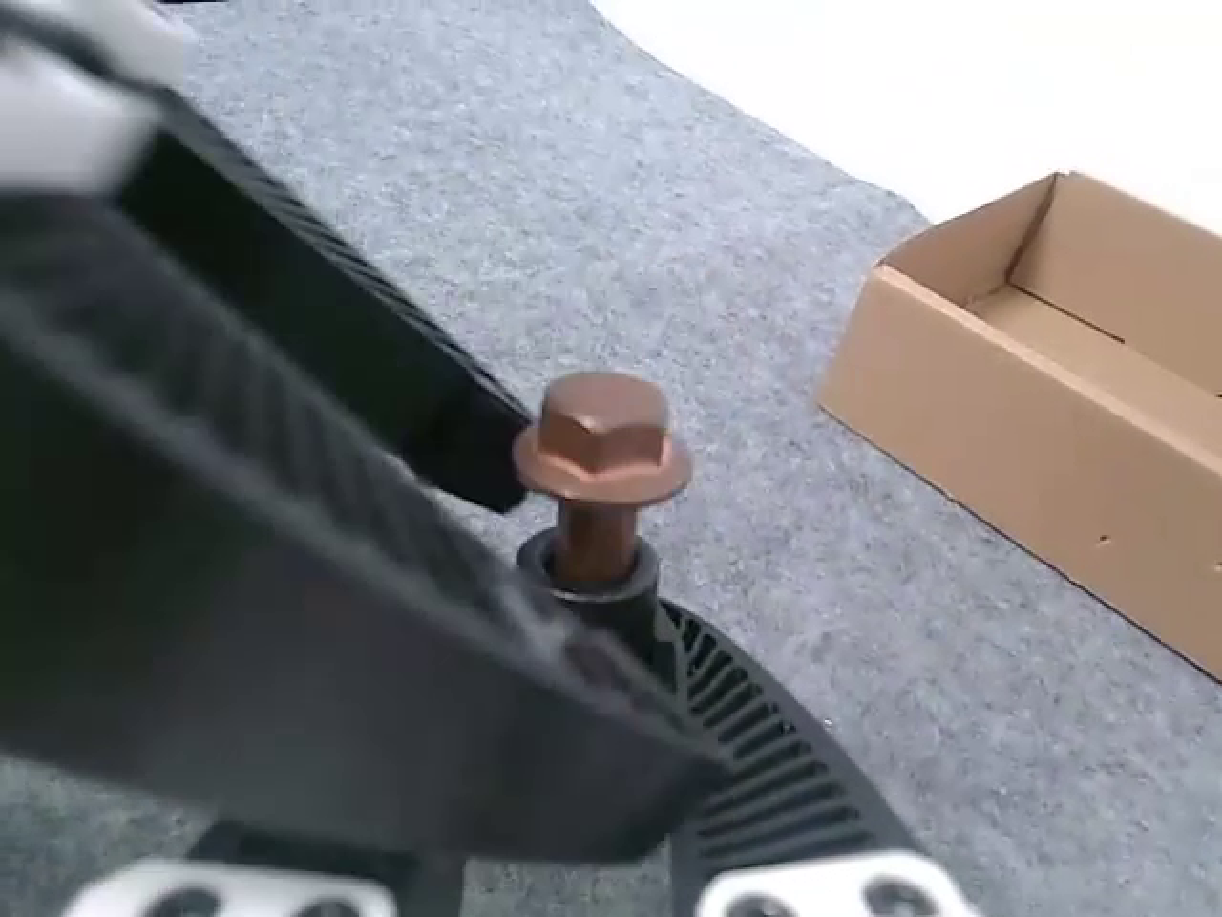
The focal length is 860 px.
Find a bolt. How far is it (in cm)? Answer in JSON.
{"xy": [600, 449], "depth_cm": 9.1}
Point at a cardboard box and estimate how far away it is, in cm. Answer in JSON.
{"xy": [1028, 358], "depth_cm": 28.9}
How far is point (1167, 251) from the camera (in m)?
0.41
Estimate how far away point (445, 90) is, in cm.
52.0
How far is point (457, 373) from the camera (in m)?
0.10
